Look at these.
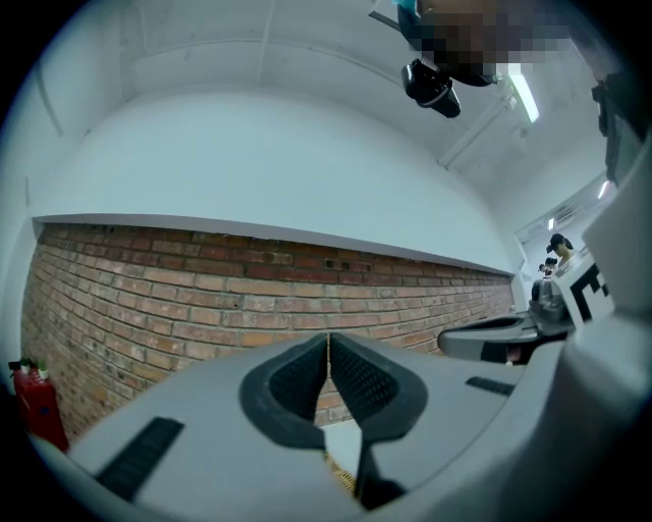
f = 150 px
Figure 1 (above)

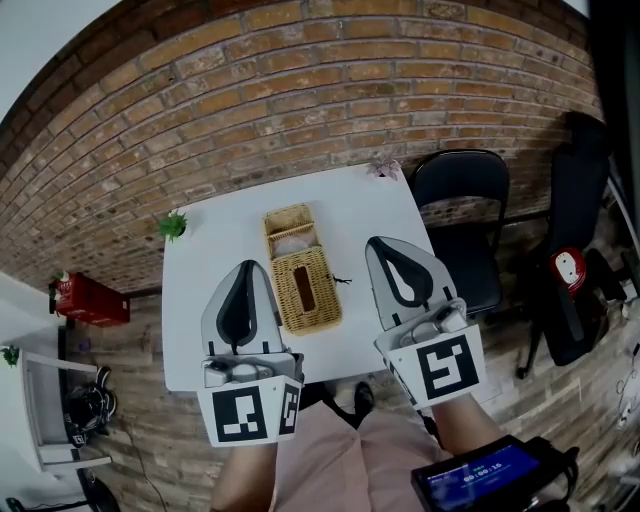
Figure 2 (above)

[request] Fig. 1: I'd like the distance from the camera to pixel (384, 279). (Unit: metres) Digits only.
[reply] 0.682
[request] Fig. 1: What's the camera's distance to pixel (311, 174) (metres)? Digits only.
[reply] 0.597
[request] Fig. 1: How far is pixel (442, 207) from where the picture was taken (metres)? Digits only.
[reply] 0.960
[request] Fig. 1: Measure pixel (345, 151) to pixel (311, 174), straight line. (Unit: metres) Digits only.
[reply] 0.366
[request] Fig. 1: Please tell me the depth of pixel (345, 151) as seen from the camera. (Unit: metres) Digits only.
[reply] 0.776
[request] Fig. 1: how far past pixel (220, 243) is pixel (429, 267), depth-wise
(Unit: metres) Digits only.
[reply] 0.326
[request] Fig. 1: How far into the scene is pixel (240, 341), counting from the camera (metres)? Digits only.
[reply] 0.411
